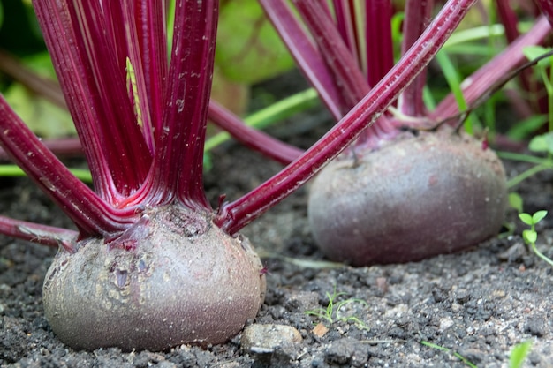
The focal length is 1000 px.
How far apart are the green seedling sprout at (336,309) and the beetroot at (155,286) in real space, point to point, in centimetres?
~7.6 centimetres.
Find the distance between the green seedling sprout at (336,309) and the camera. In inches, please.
~15.4 inches.
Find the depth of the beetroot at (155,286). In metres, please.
~0.355 metres.
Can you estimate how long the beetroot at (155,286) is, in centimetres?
~7.9 centimetres.
